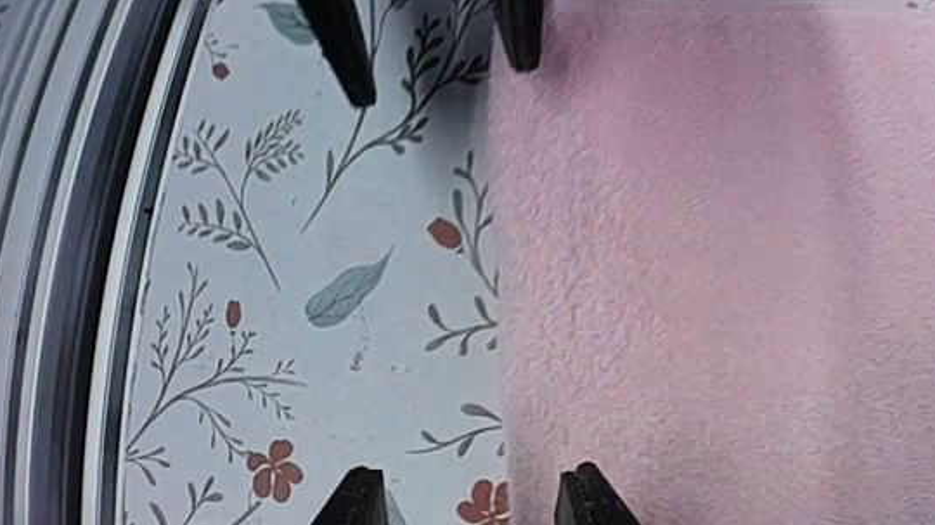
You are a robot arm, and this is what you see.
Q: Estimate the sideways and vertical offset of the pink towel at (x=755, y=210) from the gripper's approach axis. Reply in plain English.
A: The sideways and vertical offset from the gripper's axis to the pink towel at (x=755, y=210) is 7.5 centimetres to the right and 2.2 centimetres up.
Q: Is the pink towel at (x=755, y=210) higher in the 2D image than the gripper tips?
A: Yep.
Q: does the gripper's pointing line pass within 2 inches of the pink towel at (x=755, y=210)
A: nope
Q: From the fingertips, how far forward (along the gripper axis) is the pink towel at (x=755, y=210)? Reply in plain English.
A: The approach depth from the fingertips to the pink towel at (x=755, y=210) is about 6.2 centimetres.
